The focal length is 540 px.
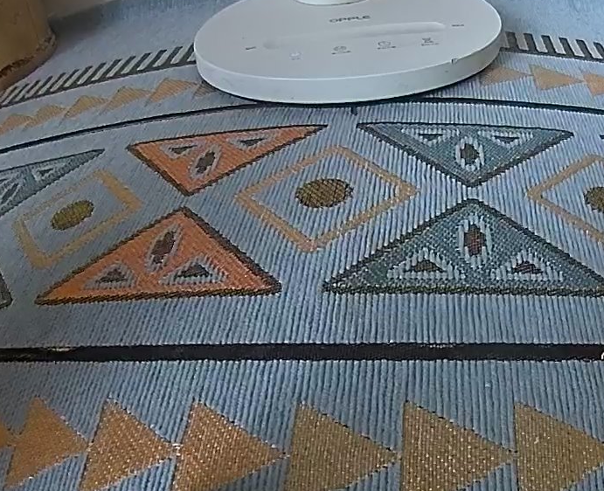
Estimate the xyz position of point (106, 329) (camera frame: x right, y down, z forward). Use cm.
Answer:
(-6.2, 2.4, 15.9)

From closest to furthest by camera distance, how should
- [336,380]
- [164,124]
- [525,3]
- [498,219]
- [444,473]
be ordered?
1. [444,473]
2. [336,380]
3. [498,219]
4. [164,124]
5. [525,3]

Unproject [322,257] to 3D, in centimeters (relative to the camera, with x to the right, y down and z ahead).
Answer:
(0.6, 0.4, 16.6)

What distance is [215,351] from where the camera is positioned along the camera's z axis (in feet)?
0.48

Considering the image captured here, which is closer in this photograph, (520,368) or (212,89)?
(520,368)

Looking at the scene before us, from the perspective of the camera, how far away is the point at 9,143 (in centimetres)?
27.0

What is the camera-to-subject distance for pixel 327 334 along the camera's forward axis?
145 mm

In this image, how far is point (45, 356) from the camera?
0.511ft

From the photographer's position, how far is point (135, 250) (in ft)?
0.60

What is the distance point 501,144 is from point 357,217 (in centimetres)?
7.0

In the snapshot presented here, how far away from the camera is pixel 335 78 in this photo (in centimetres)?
22.2

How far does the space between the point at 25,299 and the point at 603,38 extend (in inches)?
12.84

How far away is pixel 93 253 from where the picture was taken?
18.6 cm

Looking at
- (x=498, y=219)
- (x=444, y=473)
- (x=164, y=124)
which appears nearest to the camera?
(x=444, y=473)

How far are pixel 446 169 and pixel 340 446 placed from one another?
4.41 inches

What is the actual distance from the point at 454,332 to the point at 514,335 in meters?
0.02

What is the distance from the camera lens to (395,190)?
184 millimetres

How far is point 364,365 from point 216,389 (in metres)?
0.04

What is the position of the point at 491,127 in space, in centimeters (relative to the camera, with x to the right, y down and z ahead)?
(7.5, -5.1, 20.8)

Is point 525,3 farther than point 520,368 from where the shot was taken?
Yes

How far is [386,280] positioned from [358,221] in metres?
0.03

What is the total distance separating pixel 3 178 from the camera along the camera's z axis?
0.24 meters
